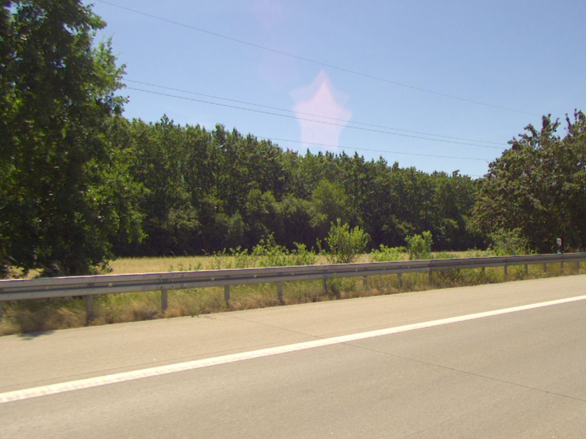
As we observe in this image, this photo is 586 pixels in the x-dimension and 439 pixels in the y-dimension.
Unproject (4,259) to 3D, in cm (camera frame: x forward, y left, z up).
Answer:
(1200, 639, -88)

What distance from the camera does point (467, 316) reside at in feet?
30.2

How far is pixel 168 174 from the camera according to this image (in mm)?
76913

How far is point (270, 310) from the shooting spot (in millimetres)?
9793

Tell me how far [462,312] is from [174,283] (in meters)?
5.25

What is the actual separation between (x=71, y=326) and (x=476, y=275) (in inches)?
445

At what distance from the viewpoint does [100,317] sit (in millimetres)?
8610

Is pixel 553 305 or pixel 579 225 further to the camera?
pixel 579 225

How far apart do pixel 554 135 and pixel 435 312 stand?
24.4 meters

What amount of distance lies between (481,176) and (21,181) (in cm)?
2776

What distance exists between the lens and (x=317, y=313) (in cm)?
940

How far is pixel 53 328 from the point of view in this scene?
8079 mm

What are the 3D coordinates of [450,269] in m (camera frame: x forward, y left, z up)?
(15.74, -4.65, -1.44)

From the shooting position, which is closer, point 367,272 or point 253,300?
point 253,300

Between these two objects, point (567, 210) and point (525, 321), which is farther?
point (567, 210)

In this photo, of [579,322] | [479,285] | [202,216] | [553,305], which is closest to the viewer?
[579,322]

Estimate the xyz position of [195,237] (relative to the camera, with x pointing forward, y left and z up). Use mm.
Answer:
(75649, 13688, -2466)

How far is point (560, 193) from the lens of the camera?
2808 centimetres

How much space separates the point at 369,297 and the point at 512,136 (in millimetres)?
23421

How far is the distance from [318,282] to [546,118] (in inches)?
908

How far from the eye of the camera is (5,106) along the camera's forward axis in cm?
1160

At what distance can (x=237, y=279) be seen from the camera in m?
10.6

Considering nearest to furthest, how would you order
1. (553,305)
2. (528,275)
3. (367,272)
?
(553,305), (367,272), (528,275)
